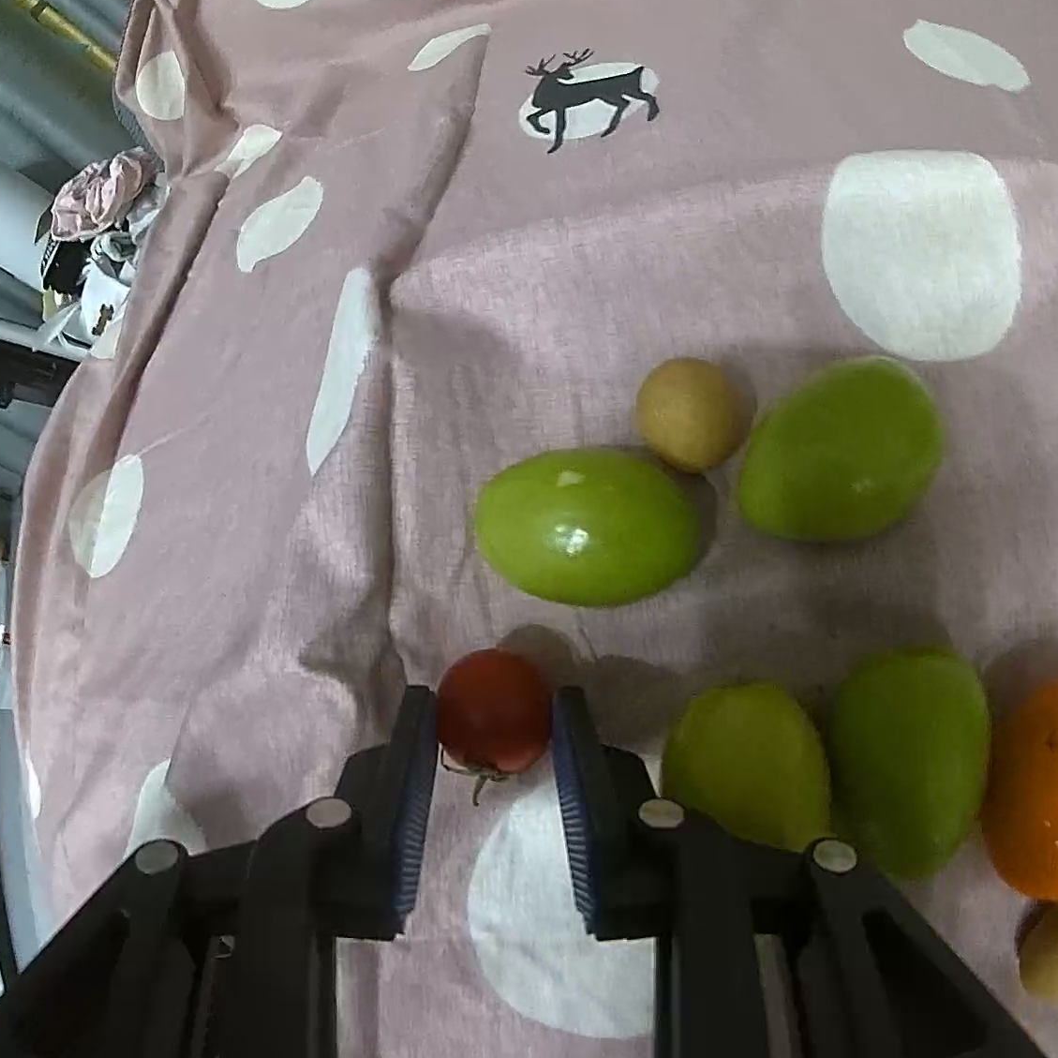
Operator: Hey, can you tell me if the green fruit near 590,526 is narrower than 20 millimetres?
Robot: No.
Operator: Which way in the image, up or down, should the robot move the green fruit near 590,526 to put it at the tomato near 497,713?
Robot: Down.
